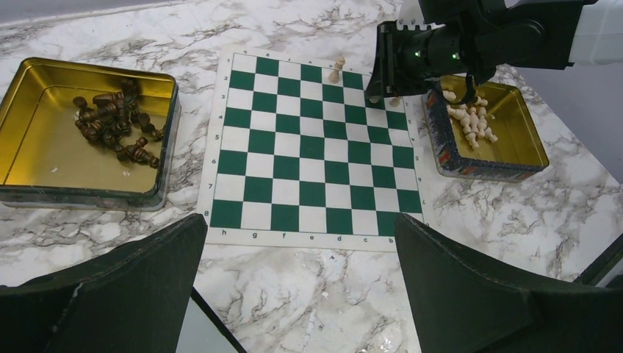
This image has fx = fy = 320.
Question: From the wrist camera view, is the gold tin at (63, 173) on the gripper's left side?
Answer: yes

Question: How far does the camera sit from the board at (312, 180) in centimeters? Roughly is fine. Number only.
Answer: 45

Question: how much further forward from the fingertips to the gold tin at (63, 173)
Use centimeters. Roughly is fine. Number only.
Answer: 17

